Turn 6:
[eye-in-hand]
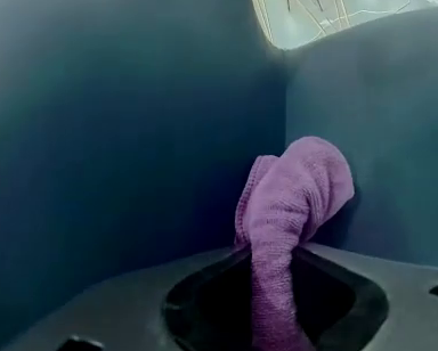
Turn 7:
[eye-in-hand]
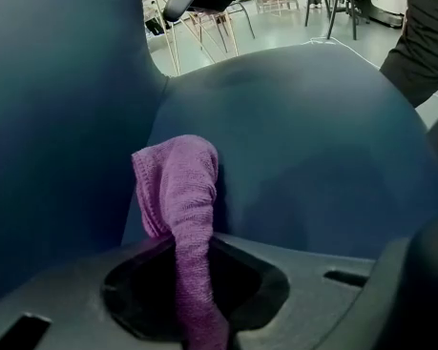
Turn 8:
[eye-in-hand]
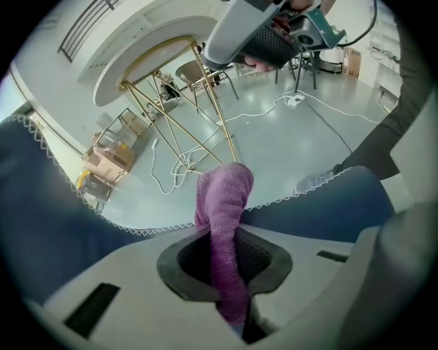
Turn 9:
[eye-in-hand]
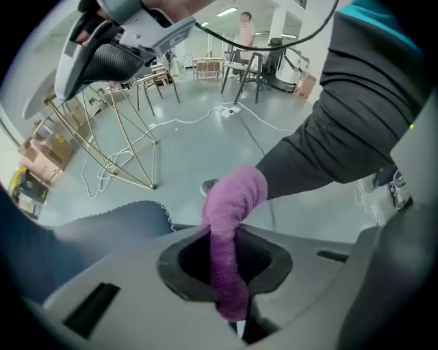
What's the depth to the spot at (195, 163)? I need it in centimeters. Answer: 66.4 cm
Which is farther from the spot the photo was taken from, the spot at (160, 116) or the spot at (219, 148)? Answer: the spot at (160, 116)
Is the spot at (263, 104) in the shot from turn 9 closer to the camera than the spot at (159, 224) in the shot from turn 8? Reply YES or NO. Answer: NO
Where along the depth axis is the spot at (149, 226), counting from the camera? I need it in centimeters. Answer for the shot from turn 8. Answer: 68.1 cm
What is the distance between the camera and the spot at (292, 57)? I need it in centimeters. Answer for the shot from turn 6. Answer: 20.8 cm
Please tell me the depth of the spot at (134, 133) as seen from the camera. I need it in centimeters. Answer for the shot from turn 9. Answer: 81.0 cm
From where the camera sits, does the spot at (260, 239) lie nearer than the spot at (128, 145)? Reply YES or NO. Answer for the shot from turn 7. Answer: YES
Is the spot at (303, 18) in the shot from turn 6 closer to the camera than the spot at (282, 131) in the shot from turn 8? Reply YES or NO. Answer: NO
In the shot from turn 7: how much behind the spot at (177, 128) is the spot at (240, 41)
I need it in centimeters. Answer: 96.2 cm
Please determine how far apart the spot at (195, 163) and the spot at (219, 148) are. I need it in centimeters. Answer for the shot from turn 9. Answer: 21.3 cm
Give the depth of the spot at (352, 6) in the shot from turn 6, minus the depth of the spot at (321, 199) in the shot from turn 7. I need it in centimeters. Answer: 47.8 cm
